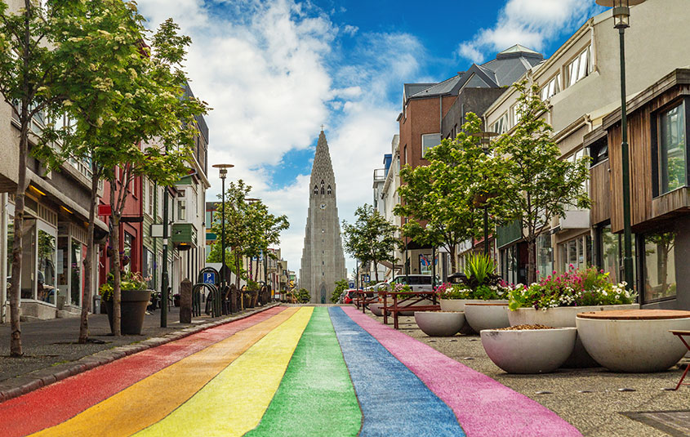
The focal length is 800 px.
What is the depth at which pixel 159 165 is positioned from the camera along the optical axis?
16.5 meters

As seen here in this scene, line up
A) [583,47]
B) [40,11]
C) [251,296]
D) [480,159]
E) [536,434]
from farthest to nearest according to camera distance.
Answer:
[251,296] > [583,47] > [480,159] > [40,11] > [536,434]

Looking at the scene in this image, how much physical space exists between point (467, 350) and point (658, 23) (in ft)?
71.4

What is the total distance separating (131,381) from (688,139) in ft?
54.2

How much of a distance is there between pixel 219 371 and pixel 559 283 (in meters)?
4.45

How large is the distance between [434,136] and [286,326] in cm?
4969

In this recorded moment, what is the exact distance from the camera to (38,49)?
11609 millimetres

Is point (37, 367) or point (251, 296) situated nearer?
point (37, 367)

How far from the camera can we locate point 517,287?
10898mm

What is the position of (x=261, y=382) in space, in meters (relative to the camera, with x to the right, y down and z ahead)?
(-0.91, 1.79, 8.74)

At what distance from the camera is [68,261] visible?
93.5 feet

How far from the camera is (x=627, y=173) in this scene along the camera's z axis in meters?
19.4

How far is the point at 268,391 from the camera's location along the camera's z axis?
7.99m

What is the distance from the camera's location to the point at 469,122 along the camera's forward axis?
34.1m

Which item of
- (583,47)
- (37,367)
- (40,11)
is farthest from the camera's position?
(583,47)

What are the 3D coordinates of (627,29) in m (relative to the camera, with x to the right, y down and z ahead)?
(10.92, -7.29, 31.05)

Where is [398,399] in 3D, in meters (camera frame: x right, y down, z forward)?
(0.50, 1.66, 7.41)

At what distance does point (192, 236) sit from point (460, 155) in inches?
1062

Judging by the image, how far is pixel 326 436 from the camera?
5648 mm

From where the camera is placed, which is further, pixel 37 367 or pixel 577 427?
pixel 37 367

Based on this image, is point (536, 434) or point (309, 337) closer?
point (536, 434)

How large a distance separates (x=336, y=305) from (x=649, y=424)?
4378 centimetres

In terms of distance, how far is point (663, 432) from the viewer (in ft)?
17.9
